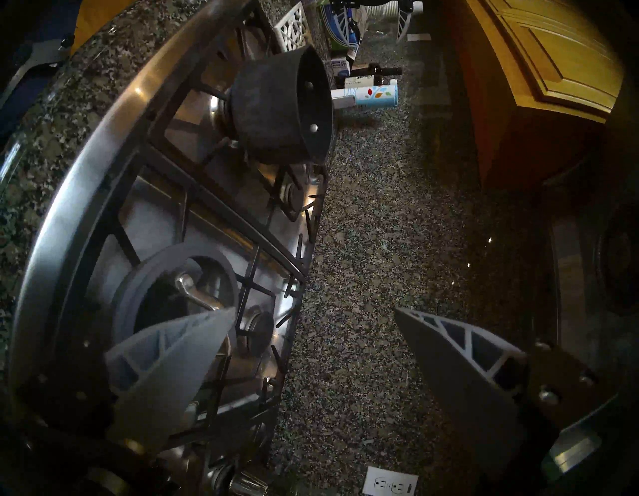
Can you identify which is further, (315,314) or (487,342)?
(315,314)

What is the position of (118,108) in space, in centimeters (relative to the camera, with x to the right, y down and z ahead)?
(-17.5, -12.3, 18.1)

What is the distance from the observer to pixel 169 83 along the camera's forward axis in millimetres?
219

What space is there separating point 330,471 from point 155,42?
31.52 inches

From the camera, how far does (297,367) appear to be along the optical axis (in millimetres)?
590

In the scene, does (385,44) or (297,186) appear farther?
(385,44)

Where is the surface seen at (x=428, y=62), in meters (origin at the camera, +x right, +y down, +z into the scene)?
(0.469, -0.759, 0.881)

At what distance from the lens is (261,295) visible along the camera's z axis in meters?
0.42

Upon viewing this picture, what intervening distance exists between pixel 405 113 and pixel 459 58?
0.41 meters

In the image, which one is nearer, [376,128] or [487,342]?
[487,342]

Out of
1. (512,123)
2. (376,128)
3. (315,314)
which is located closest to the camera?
(512,123)

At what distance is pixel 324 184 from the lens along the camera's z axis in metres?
0.70

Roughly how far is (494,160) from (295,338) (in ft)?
2.20

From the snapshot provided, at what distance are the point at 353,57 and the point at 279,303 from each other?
785mm

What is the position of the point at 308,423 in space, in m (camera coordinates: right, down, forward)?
(-0.015, 0.418, 0.531)

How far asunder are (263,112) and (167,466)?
435 mm

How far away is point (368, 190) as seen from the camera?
2.386ft

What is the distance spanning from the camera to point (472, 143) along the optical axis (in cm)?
68.7

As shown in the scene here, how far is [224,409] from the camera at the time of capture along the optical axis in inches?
13.12

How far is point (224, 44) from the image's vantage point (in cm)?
26.6

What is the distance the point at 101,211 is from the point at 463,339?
24.3 centimetres

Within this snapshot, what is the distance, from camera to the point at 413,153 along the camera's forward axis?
2.402ft

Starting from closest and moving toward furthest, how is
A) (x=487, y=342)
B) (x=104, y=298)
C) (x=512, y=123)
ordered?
(x=487, y=342) → (x=104, y=298) → (x=512, y=123)
